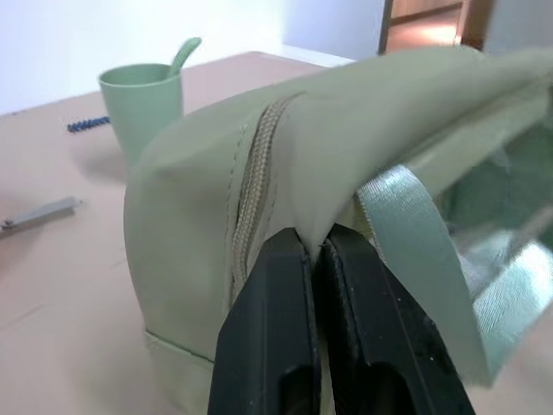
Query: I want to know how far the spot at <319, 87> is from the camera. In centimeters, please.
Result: 13.8 centimeters
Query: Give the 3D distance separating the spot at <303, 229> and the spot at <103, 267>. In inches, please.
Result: 9.8 inches
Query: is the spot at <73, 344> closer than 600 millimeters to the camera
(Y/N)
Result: Y
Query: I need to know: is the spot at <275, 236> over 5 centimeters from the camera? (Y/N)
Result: Y
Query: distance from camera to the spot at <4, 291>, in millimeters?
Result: 278 millimeters
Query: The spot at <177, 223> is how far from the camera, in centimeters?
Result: 13.1 centimeters
